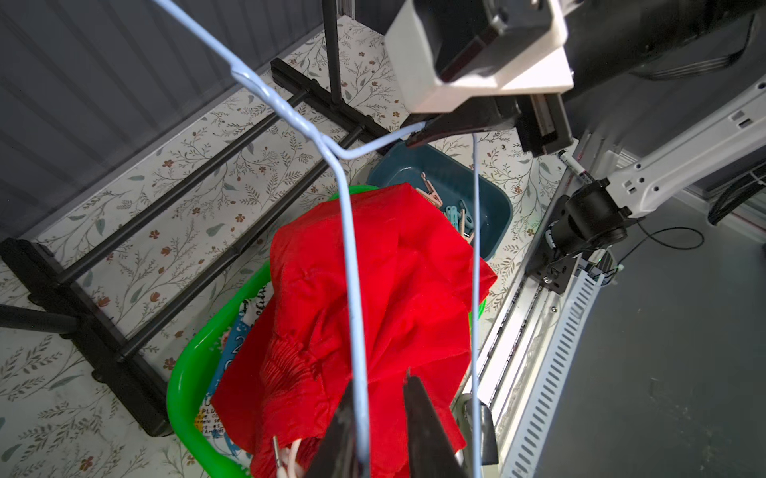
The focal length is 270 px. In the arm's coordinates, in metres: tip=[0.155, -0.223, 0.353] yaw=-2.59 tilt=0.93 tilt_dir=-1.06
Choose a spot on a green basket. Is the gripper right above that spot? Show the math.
Green basket: pixel (182, 373)
Going straight down, the gripper lands at: (372, 385)
Error right in the image ≈ -0.213 m
Error up in the image ≈ 0.010 m
Image right, in the arm's axes = (cos(yaw), sin(yaw)) = (cos(-2.59), sin(-2.59)) = (-0.852, -0.524)
Image up, in the arm's axes = (-sin(yaw), cos(yaw)) = (0.524, -0.852)
Move = error right · image right + error up · image up = -0.213 · (-0.852, -0.524) + 0.010 · (0.524, -0.852) = (0.187, 0.103) m
New position = tip + move = (0.155, -0.223) + (0.187, 0.103) = (0.342, -0.120) m
Distance to move = √(0.187² + 0.103²) = 0.213 m
Lined up (within 0.02 m)? 0.213 ≥ 0.02, so no
